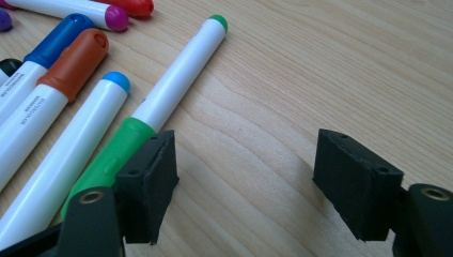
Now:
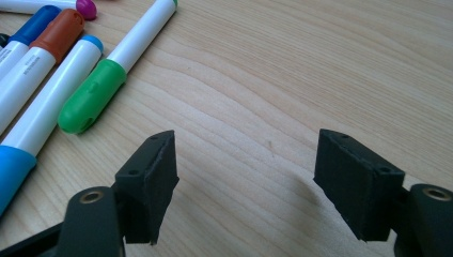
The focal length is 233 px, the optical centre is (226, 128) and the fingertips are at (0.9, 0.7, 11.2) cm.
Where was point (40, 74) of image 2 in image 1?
[45, 120]
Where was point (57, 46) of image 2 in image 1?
[70, 82]
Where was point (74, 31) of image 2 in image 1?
[94, 59]
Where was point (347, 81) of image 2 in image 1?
out of view
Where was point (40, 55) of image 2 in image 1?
[46, 95]
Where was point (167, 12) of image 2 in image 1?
[214, 42]
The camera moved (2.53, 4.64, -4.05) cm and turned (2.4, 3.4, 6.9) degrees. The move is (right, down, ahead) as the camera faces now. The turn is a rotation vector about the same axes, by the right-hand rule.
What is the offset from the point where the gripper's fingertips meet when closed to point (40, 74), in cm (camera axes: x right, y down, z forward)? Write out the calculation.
In image 1: (45, 120)
Lens distortion: small
Corrected for the turn = (45, 120) rotated by (-2.4, -3.4, -6.9) degrees = (22, 153)
Parallax in y = 153 - 74 = 79 px
Pixels from centre = 153 - 128 = 25 px
Depth = (focal length * move down - pixels from centre * move ahead) / parallax = (233 * 4.64 - 25 * (-4.05)) / 79 = (1081.12 - (-101.25)) / 79 = 1182.37 / 79 = 15.0 cm
Right of the camera = (x - centre x) * depth / focal length = (40 - 226) * 15.0 / 233 = -12.0 cm
Down from the camera = (y - centre y) * depth / focal length = (74 - 128) * 15.0 / 233 = -3.5 cm
Offset = (right, down, depth) - fingertips = (-12.0, -3.5, 15.0) - (0.9, 0.7, 11.2) = (-12.9, -4.2, 3.8) cm
Between the fingers? no
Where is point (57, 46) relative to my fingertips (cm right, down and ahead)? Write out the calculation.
In image 1: (70, 82)
Lens distortion: small
Corrected for the turn = (70, 82) rotated by (-2.4, -3.4, -6.9) degrees = (46, 111)
Parallax in y = 111 - 46 = 65 px
Pixels from centre = 111 - 128 = -17 px
Depth = (focal length * move down - pixels from centre * move ahead) / parallax = (233 * 4.64 - (-17) * (-4.05)) / 65 = (1081.12 - 68.85) / 65 = 1012.27 / 65 = 15.6 cm
Right of the camera: about -11.5 cm
Down from the camera: about -5.5 cm
Offset = (right, down, depth) - fingertips = (-11.5, -5.5, 15.6) - (0.9, 0.7, 11.2) = (-12.4, -6.2, 4.4) cm
Between the fingers? no
